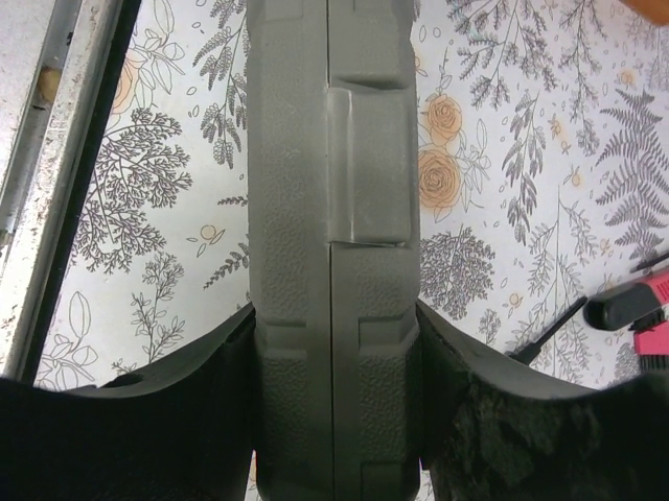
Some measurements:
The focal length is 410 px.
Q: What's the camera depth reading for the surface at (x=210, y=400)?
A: 82 mm
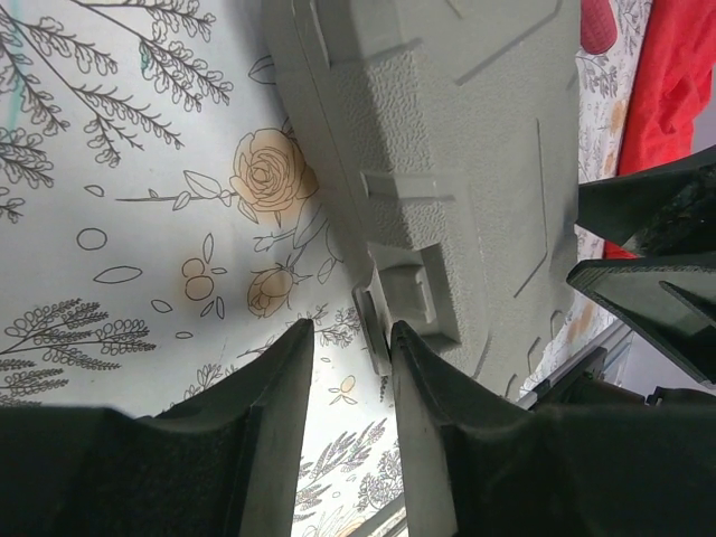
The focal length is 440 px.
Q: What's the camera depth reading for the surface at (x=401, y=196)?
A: 117 mm
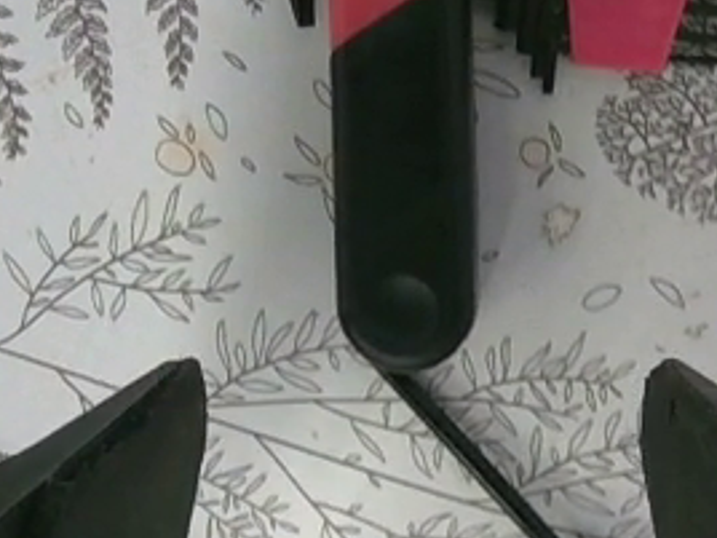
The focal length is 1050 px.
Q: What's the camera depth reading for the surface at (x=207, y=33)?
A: 199 mm
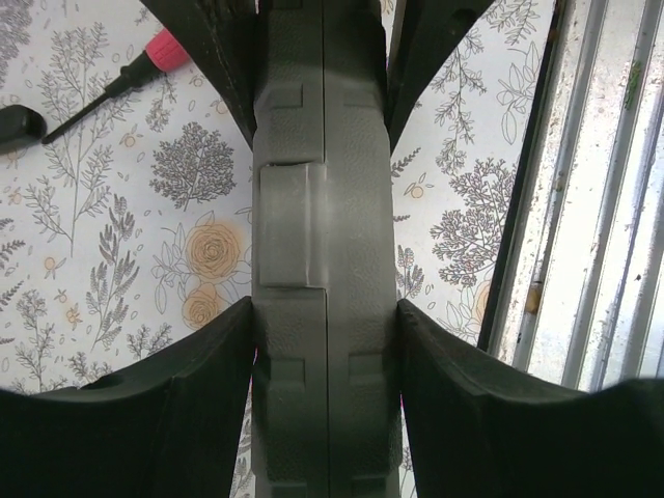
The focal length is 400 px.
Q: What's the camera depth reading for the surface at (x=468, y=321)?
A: 248 mm
